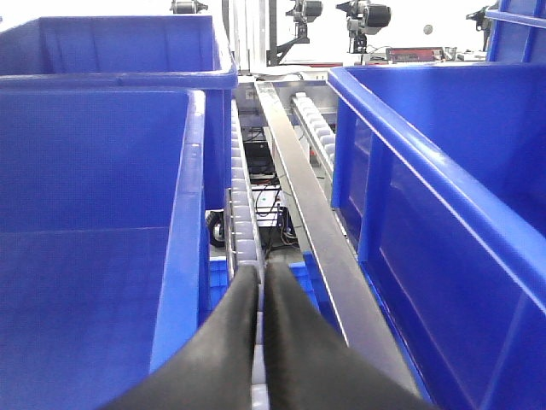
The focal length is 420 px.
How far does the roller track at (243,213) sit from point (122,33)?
Roughly 502 mm
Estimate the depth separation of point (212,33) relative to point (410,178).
Roughly 521 mm
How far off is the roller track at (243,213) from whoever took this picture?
Roughly 531 mm
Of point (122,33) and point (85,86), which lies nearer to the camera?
Point (85,86)
